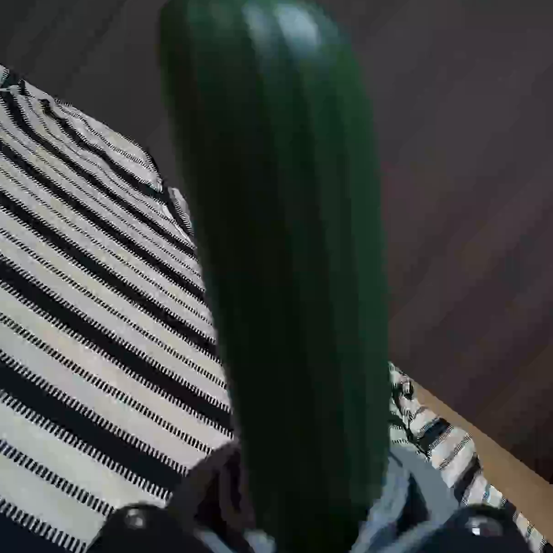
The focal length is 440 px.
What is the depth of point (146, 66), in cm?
91.3
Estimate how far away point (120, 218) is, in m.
0.33
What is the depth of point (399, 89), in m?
0.95
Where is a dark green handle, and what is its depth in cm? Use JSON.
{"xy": [262, 79], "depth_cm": 5.4}
